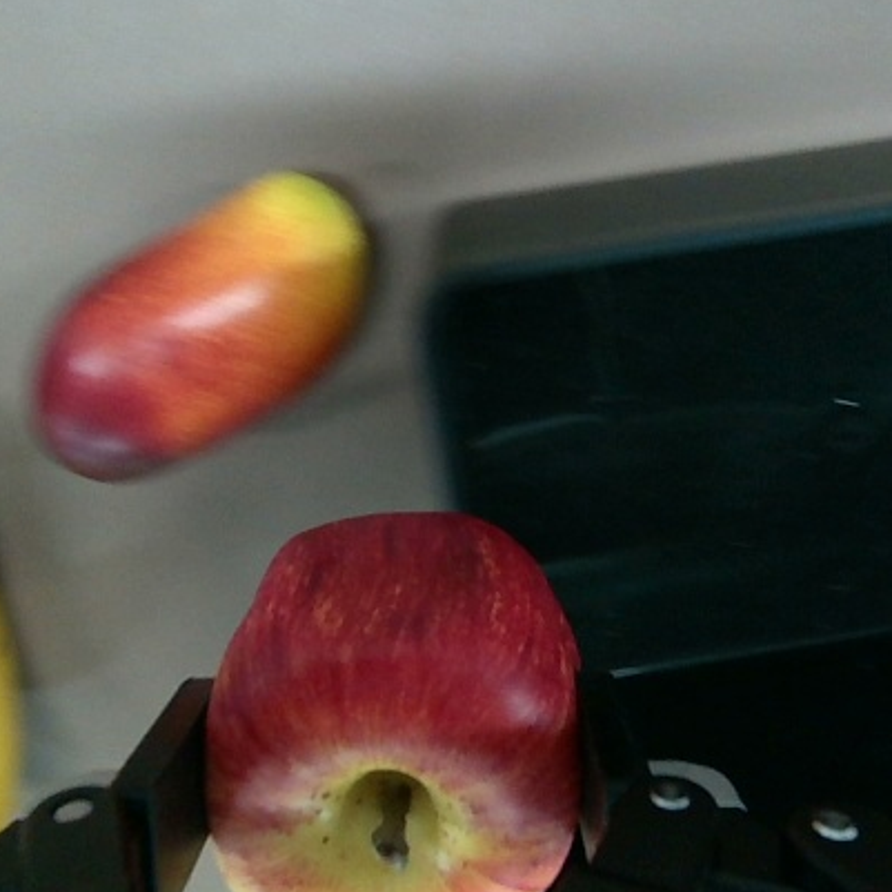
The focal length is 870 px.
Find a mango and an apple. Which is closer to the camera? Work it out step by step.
Mango: at (201, 330), depth ≈ 24.5 cm
Apple: at (394, 712), depth ≈ 12.7 cm
Comparison: 12.7 < 24.5
Closer to the camera: apple
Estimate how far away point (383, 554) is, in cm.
15.0
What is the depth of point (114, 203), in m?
0.282
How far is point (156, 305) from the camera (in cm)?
24.5
